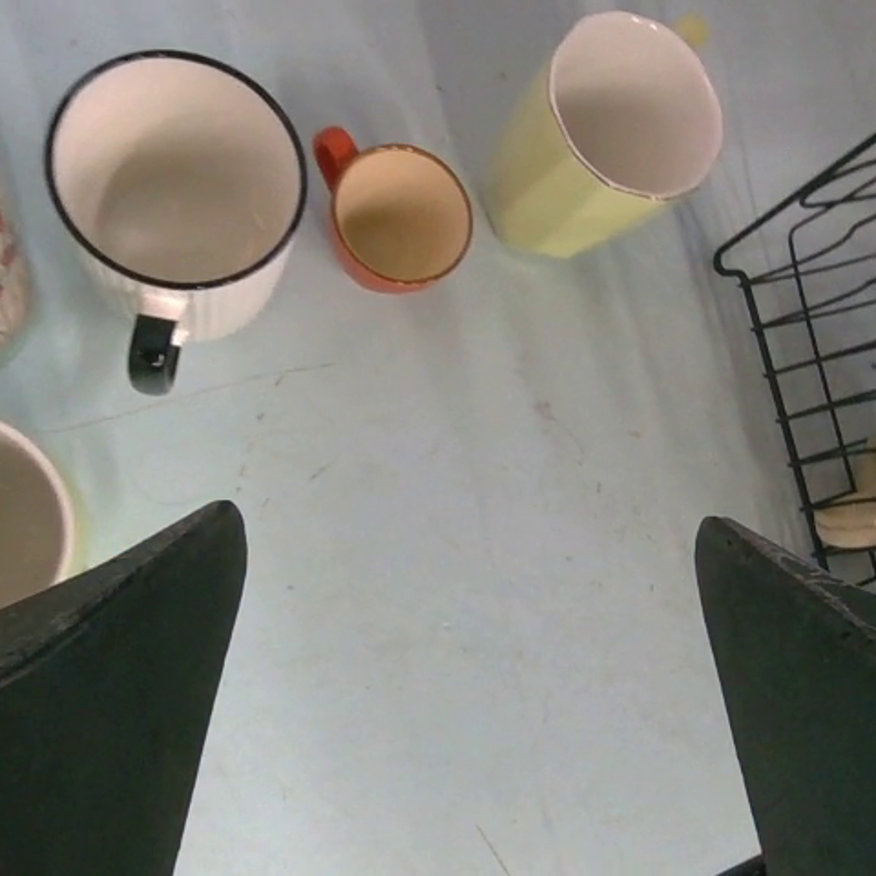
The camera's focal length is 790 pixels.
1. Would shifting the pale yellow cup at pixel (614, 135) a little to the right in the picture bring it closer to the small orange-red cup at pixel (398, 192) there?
no
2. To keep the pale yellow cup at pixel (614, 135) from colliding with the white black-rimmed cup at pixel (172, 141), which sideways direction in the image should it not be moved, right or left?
left
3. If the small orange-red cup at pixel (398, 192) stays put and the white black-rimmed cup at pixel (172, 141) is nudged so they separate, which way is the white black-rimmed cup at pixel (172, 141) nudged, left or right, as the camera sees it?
left
